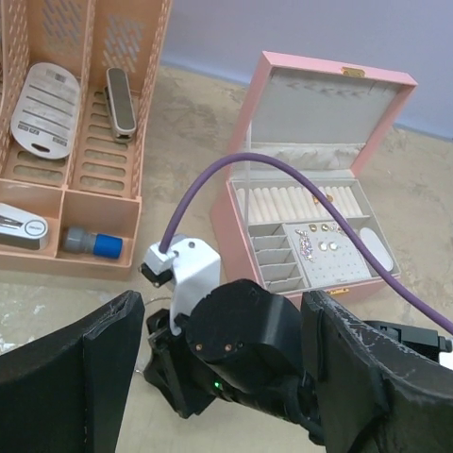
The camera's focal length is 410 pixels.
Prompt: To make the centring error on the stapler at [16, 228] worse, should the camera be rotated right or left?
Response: right

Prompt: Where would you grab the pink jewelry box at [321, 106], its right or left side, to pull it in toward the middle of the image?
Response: left

